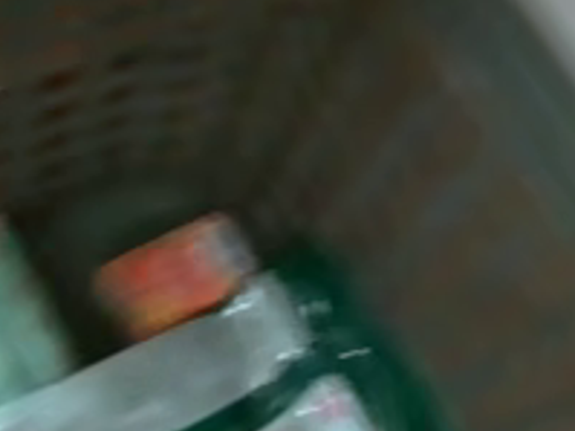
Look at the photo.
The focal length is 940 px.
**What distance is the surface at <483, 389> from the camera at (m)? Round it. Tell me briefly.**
0.41 m or so.

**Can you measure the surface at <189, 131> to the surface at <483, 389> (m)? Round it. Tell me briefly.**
I'd say 0.21 m.

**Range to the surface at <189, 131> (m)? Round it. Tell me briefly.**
Close to 0.52 m.

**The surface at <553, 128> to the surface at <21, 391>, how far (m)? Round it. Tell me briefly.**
The distance is about 0.26 m.

